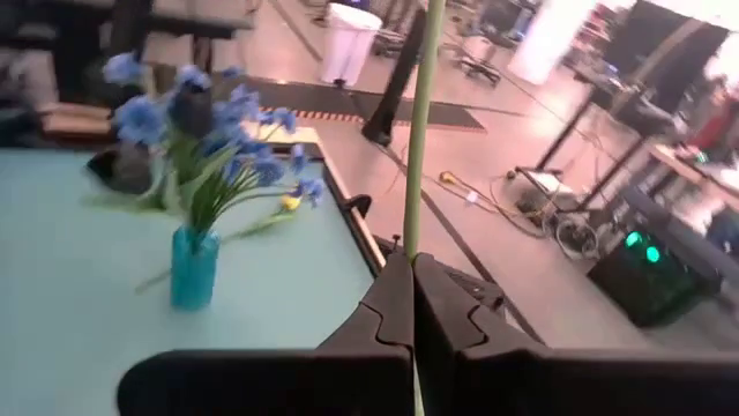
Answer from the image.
What depth would a depth sensor at the camera report for the spot at pixel (432, 176)? (Unit: meters)

2.84

If I'm looking through this camera, how far away is the spot at pixel (689, 146)? (Unit: meters)

2.49

Say the depth of the spot at pixel (703, 339). (Unit: meters)

2.48

Depth of the spot at pixel (616, 38) from the viewer? (Unit: meters)

2.64

Find the distance between the spot at pixel (508, 88) and the camera. (Unit: meters)

5.01

